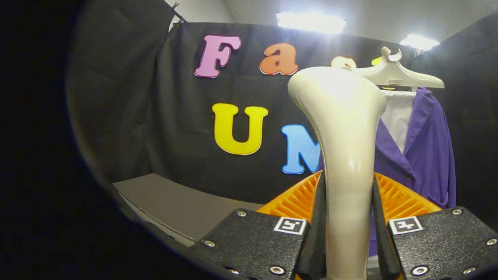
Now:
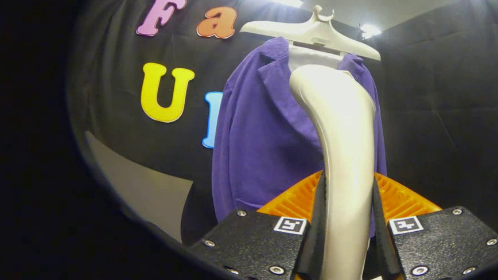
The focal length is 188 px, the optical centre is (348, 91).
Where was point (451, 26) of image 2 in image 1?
[495, 36]
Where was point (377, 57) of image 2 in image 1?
[441, 85]
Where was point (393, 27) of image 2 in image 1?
[445, 42]
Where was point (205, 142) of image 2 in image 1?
[285, 169]
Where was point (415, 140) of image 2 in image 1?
[478, 149]
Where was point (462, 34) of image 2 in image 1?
out of view
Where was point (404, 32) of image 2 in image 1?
[456, 46]
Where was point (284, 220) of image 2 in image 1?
on the gripper
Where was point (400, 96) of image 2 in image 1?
[461, 109]
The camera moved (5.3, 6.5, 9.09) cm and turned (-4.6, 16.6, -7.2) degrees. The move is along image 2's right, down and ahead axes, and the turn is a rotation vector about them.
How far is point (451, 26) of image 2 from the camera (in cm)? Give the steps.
In image 1: (495, 36)
Lens distortion: too large to triangulate
Estimated depth ~ 74.5 cm
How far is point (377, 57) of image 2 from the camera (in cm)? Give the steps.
In image 1: (441, 85)
Lens distortion: too large to triangulate
Estimated depth ~ 51.6 cm
